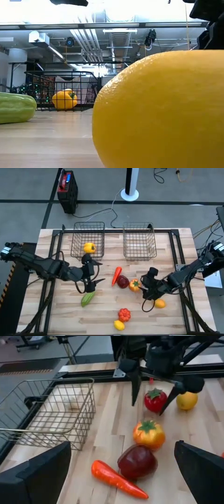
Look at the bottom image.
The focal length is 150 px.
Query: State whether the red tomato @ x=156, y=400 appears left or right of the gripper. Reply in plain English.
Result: To center on the red tomato @ x=156, y=400, the arm must translate right.
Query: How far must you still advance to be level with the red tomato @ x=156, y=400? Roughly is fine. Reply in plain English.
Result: Projected onto the approach axis, the distance from the fingertips to the red tomato @ x=156, y=400 comes to 35 cm.
